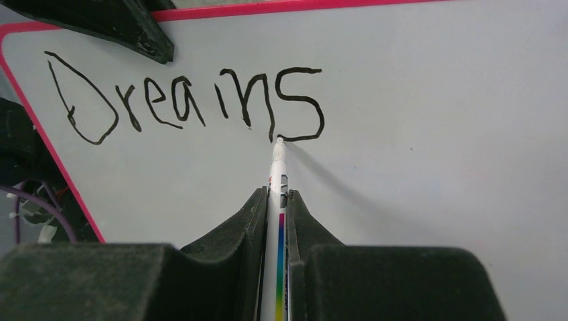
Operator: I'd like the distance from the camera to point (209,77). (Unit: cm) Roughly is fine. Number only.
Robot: 18
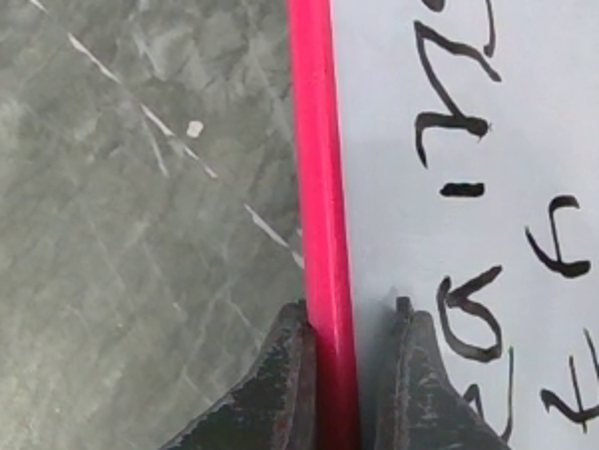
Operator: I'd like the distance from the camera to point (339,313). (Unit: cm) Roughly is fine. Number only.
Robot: 13
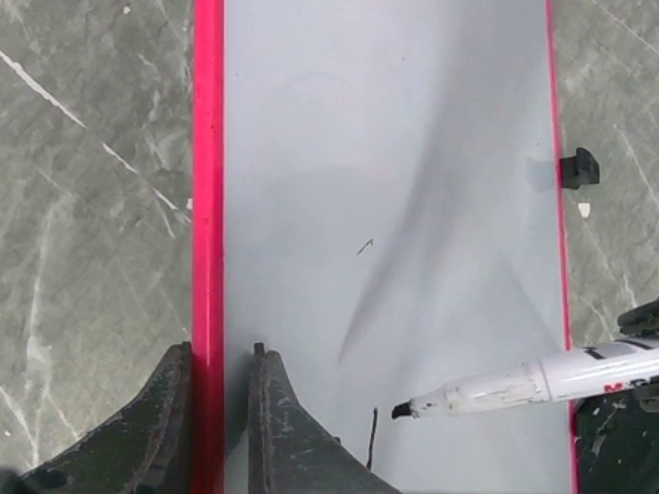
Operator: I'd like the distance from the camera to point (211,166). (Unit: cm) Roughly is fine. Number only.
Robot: 14
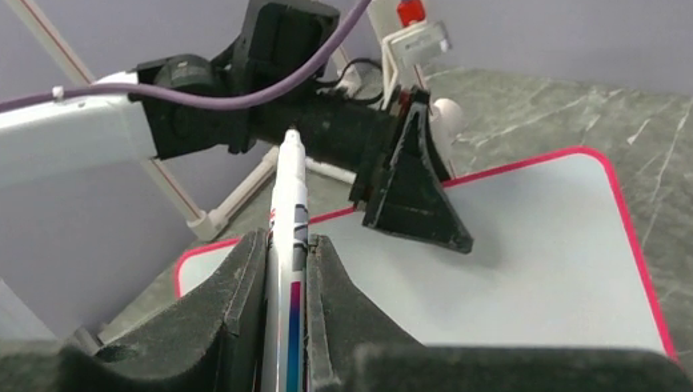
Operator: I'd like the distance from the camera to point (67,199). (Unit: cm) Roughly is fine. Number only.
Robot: 80
